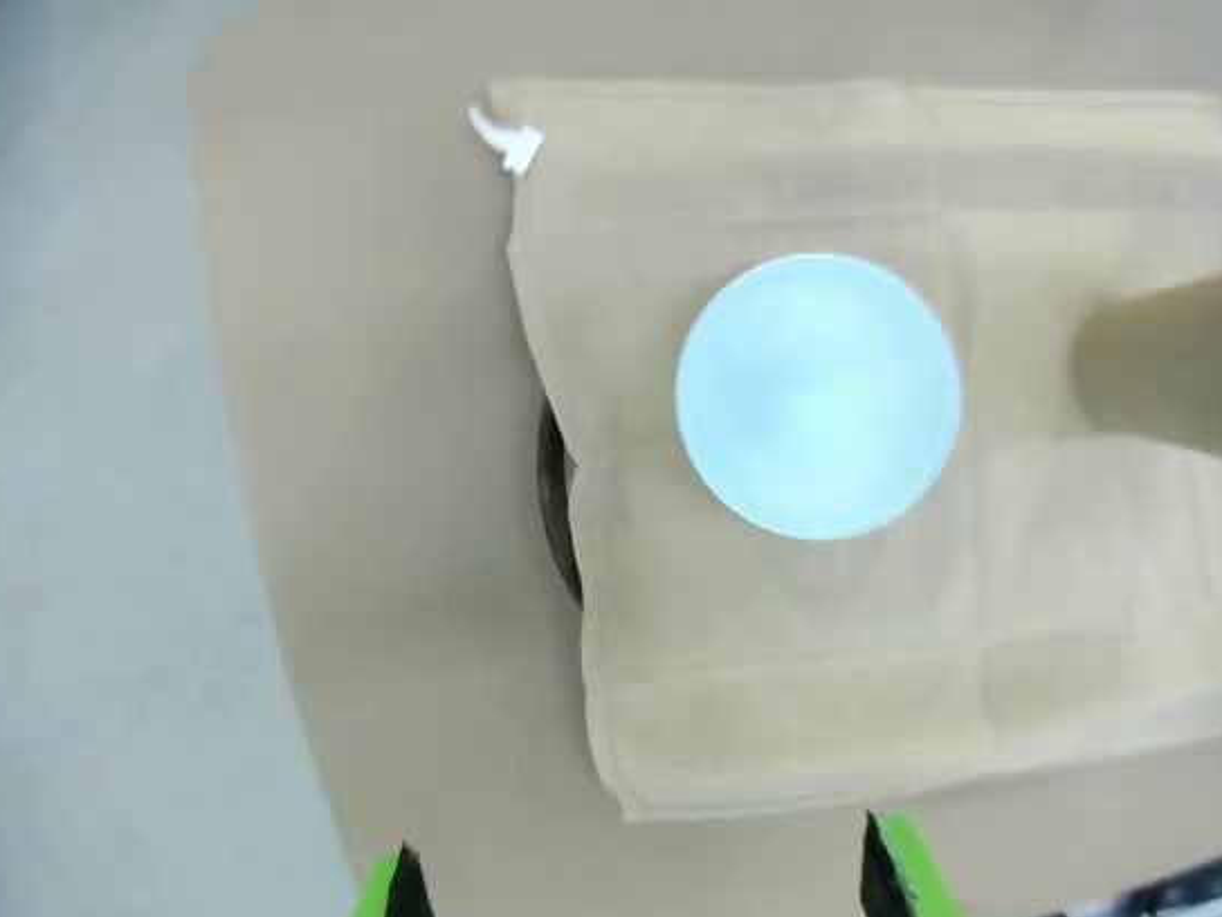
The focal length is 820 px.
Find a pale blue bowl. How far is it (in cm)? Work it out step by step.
Pixel: (821, 383)
Edge pixels: (817, 255), (817, 538)
Size in the image = 538 - 255 = 283 px
Actual size ≈ 11.5 cm
Depth = focal length × actual size / size in the image = 820 × 11.5 / 283 = 33.3 cm
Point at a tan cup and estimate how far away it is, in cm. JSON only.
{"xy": [1214, 365], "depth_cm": 22.4}
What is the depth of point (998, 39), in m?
0.323
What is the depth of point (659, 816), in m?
0.417
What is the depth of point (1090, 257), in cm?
33.9
